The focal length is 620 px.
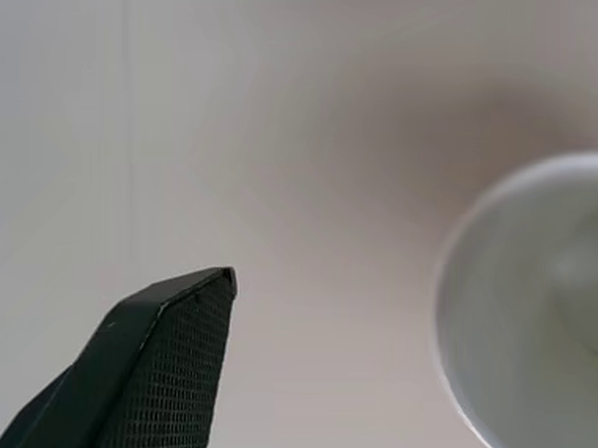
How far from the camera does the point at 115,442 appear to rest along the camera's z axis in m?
0.064

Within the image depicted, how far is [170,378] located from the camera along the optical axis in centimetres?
7.7

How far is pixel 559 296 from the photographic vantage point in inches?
7.81

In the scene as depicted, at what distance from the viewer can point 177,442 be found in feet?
0.257

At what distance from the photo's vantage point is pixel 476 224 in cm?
14.3

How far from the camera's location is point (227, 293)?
103 mm

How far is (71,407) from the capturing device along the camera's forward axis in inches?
2.52

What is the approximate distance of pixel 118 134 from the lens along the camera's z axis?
0.354m
